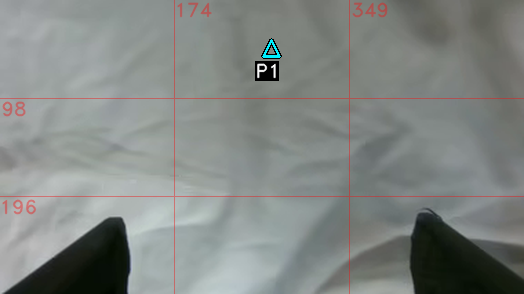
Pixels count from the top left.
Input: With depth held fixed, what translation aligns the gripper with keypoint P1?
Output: right by 0.1 centimeters and up by 1.3 centimeters
